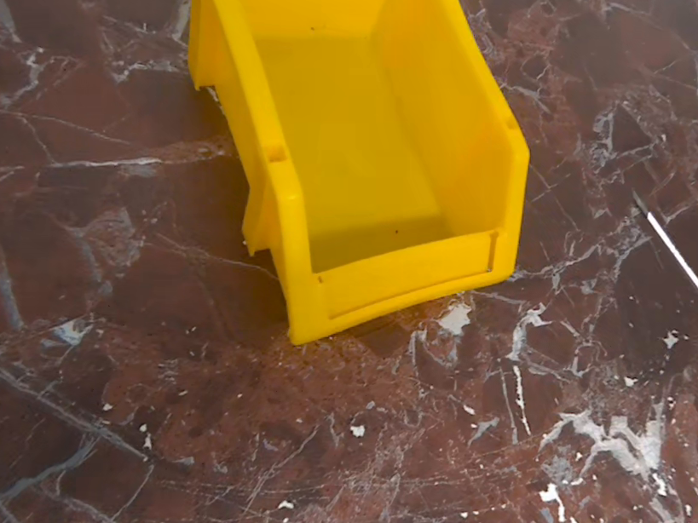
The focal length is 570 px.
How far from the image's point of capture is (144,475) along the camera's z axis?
251mm

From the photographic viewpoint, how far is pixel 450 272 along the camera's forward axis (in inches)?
10.98

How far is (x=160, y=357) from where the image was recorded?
0.269 m

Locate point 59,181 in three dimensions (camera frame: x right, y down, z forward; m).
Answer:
(-0.122, -0.032, 0.290)

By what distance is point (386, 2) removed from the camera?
0.341 metres

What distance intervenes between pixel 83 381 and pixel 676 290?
0.346 meters

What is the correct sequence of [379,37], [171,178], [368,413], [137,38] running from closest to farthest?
[368,413] → [171,178] → [137,38] → [379,37]

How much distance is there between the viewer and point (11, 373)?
0.838 feet

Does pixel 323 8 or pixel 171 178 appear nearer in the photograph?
pixel 171 178

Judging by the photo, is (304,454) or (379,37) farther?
(379,37)

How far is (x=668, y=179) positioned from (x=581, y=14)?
15.0cm

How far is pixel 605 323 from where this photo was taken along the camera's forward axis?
0.334 m

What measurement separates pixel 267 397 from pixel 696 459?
25.7 centimetres

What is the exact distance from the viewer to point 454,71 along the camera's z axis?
293mm

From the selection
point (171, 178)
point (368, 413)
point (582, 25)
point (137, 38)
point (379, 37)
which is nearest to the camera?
point (368, 413)

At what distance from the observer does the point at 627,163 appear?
397 mm

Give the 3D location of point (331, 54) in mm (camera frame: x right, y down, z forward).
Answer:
(-6, -115, 354)

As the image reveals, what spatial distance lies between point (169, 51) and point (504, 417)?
25.2cm

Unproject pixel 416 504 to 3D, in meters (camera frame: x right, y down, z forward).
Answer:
(0.033, 0.108, 0.267)

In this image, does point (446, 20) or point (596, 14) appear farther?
point (596, 14)

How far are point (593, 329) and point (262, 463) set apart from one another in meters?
0.203

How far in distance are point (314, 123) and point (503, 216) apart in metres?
0.120

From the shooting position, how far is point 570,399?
1.010 feet
